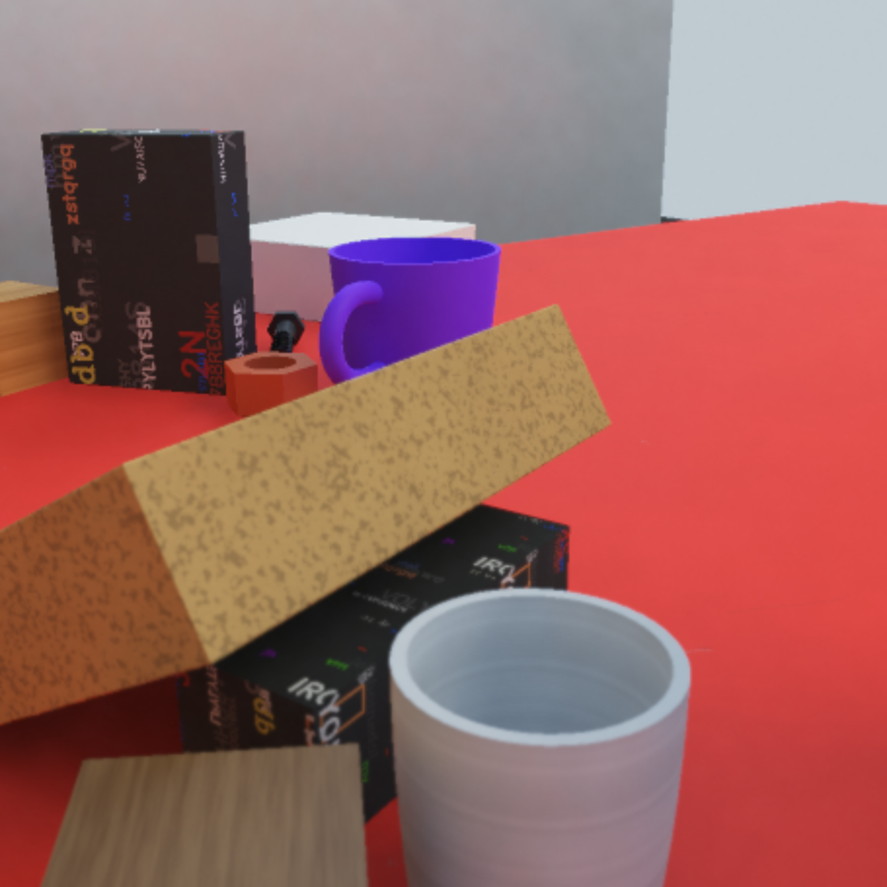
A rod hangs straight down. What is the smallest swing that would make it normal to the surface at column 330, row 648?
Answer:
0°
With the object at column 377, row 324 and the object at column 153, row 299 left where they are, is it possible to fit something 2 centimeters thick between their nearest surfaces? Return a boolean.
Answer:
true
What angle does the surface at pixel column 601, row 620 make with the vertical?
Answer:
1°
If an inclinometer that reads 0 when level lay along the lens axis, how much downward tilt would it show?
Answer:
19°
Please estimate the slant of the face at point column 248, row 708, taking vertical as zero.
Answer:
0°
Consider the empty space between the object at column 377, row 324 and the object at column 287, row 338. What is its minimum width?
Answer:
3 centimeters
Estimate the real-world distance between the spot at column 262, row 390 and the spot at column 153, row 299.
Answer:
8 centimeters
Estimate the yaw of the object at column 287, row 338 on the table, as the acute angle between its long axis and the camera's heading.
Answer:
5°
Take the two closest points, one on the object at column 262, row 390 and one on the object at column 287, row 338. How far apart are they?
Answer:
3 centimeters
